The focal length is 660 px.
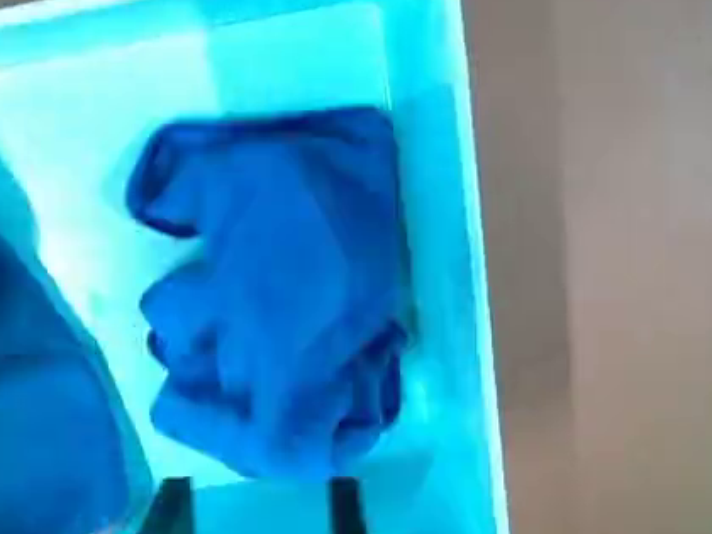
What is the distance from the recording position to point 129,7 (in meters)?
0.183

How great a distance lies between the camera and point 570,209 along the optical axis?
31.3 cm

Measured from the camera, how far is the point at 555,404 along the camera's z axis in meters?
0.344

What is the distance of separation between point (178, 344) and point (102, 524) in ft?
0.363

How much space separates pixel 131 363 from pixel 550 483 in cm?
22.9

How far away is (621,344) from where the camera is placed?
33.7cm

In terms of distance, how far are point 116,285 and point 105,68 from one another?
0.097m

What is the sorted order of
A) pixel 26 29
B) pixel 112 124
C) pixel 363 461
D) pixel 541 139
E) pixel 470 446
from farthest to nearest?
pixel 363 461
pixel 541 139
pixel 112 124
pixel 470 446
pixel 26 29

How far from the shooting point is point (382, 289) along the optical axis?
0.265 m

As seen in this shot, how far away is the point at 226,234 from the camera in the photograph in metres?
0.250

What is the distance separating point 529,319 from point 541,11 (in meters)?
0.141

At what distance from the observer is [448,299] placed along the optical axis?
237mm

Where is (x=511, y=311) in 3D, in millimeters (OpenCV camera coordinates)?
(75, 22, 326)

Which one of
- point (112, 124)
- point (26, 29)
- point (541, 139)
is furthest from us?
point (541, 139)

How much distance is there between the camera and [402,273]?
286mm

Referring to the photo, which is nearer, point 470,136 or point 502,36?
point 470,136

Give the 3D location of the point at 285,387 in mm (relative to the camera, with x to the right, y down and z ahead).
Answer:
(-28, 47, 255)

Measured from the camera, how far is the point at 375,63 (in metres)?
0.273

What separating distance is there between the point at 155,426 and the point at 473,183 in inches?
7.28

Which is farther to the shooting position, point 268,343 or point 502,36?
point 502,36

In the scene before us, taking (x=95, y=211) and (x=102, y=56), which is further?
(x=95, y=211)

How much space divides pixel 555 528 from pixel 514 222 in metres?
0.178

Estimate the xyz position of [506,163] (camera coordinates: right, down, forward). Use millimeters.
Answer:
(67, -46, 303)
